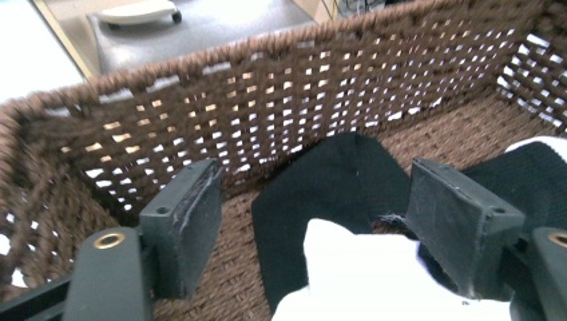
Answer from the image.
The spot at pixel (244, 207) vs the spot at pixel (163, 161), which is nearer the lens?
the spot at pixel (163, 161)
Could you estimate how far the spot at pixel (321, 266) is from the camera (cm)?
16.6 cm
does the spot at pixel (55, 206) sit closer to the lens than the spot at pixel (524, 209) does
yes
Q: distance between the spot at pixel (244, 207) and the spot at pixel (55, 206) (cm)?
12.1 cm
